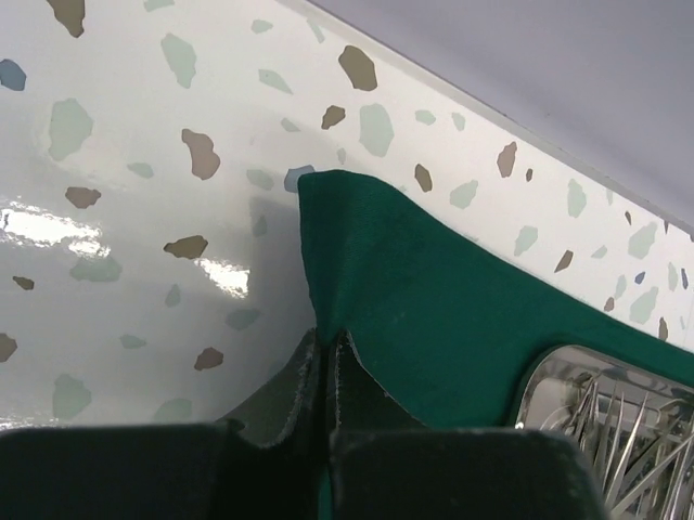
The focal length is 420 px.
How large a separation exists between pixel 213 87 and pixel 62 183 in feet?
0.21

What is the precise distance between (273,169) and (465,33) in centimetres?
10.8

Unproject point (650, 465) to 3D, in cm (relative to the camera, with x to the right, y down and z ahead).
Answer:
(19.7, 13.4, 27.8)

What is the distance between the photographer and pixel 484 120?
22.0cm

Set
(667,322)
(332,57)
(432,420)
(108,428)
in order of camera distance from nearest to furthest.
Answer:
1. (108,428)
2. (332,57)
3. (432,420)
4. (667,322)

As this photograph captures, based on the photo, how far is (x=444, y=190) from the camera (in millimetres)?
210

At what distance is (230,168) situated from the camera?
0.17 meters

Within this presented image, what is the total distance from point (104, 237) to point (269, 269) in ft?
0.20

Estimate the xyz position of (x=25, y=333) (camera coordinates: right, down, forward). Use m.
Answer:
(-0.110, 0.023, 0.140)

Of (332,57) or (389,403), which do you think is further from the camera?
(332,57)

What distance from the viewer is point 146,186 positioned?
0.504 feet

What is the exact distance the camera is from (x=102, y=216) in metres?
0.15

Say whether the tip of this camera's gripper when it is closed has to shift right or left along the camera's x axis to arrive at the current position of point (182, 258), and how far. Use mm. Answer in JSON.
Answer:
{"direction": "left", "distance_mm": 57}

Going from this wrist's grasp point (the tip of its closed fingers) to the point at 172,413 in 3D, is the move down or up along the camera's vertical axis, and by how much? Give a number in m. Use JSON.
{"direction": "down", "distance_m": 0.033}

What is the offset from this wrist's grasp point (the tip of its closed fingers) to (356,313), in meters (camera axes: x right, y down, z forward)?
(0.009, -0.003, 0.036)

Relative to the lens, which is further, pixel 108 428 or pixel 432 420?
pixel 432 420

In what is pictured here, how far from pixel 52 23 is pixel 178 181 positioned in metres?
0.06

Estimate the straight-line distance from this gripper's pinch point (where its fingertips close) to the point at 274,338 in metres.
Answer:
0.04

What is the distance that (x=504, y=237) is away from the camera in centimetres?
22.8

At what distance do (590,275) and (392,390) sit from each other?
15.2 centimetres

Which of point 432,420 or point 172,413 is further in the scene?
point 432,420

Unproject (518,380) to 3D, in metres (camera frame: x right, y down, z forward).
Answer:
(0.090, 0.064, 0.229)

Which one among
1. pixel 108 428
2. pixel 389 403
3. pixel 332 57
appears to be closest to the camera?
pixel 108 428

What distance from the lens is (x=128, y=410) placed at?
0.15m

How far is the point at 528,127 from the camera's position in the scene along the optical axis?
23.1 cm

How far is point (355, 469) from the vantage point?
3.1 cm

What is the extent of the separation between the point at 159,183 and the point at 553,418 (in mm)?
241
